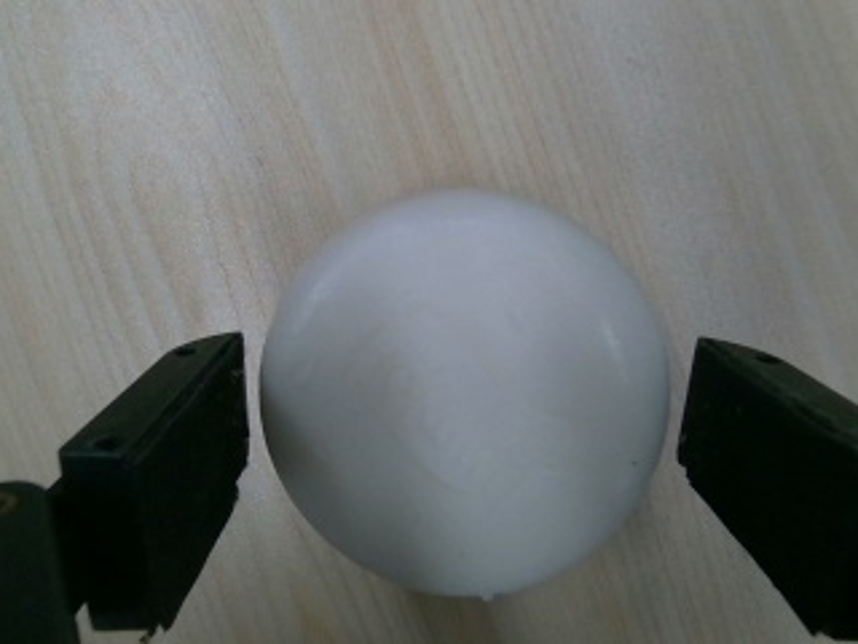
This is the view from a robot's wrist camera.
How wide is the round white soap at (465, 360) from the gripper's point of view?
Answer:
Maybe 0.064 metres.
